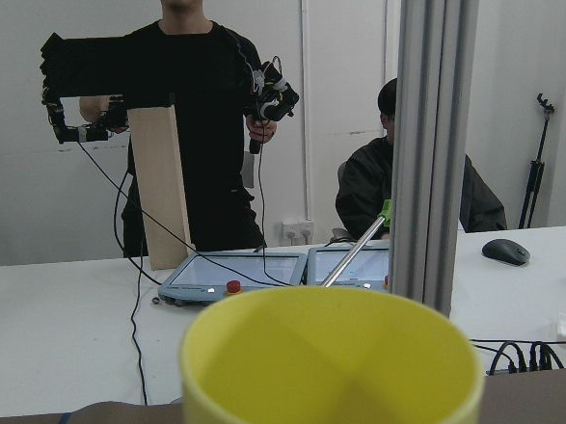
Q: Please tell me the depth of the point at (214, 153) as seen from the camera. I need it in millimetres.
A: ~1378 millimetres
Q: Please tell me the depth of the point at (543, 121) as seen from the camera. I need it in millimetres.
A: ~2539 millimetres
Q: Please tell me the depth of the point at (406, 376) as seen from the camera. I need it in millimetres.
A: ~124 millimetres
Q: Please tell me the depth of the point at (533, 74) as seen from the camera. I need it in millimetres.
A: ~2449 millimetres
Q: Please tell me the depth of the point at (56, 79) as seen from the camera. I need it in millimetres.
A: ~977 millimetres
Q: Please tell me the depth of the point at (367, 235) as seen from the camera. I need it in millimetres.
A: ~1069 millimetres
